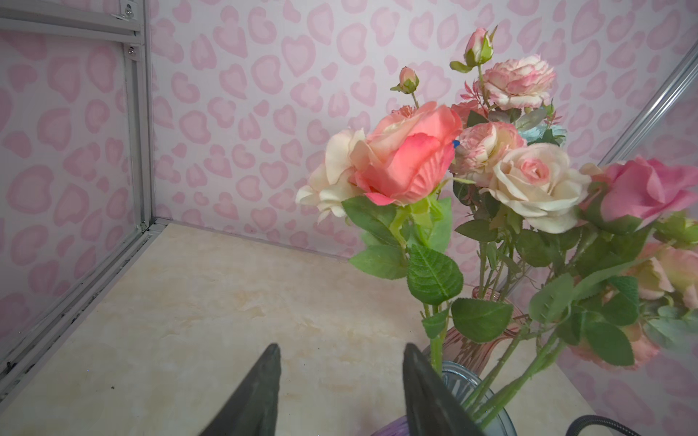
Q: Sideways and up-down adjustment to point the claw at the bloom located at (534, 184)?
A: right by 17.5 centimeters, up by 1.3 centimeters
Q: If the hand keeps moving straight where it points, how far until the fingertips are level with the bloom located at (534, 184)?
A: 14.7 centimeters
